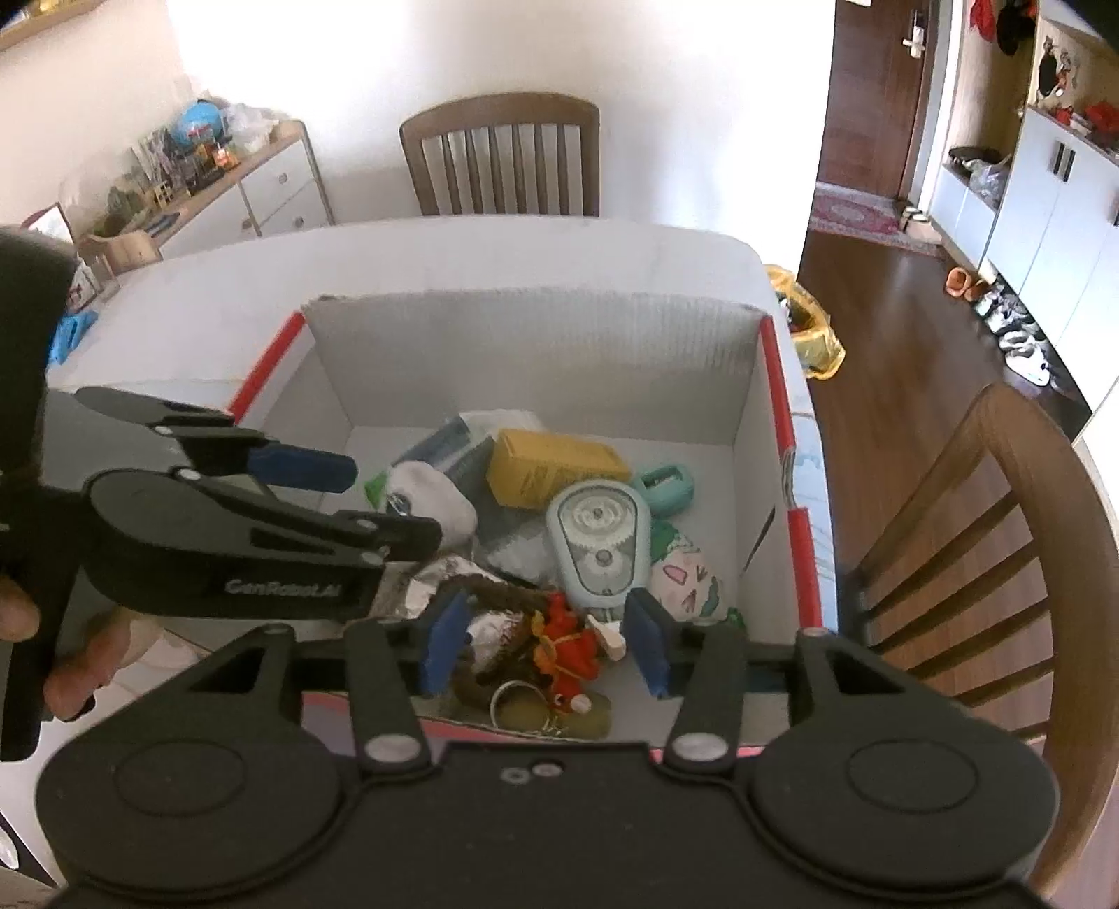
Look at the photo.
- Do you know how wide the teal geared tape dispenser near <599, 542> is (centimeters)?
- About 4.3cm.
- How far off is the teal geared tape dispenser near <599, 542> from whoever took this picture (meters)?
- About 0.235m.
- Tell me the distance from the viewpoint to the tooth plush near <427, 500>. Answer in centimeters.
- About 24.0cm.
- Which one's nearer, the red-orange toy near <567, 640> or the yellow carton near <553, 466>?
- The red-orange toy.
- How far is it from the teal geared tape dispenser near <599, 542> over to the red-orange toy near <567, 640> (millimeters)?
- About 49mm.
